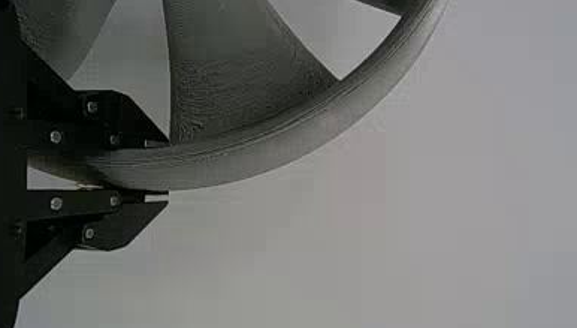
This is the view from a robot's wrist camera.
Query: Estimate how far from the lens point (3, 116) is.
Result: approximately 7.6 cm
Query: Is point (183, 3) nearer the camera than point (387, 98), or is it the reverse?
Result: point (183, 3)
Query: Quick one: depth of point (307, 313)?
Result: approximately 24.4 cm
Query: What is the depth value of point (78, 327)?
Result: approximately 25.8 cm
Query: Estimate the distance from the camera to point (429, 223).
Result: approximately 24.2 cm
Query: Tell me the distance from the viewpoint to point (387, 193).
Result: approximately 24.7 cm
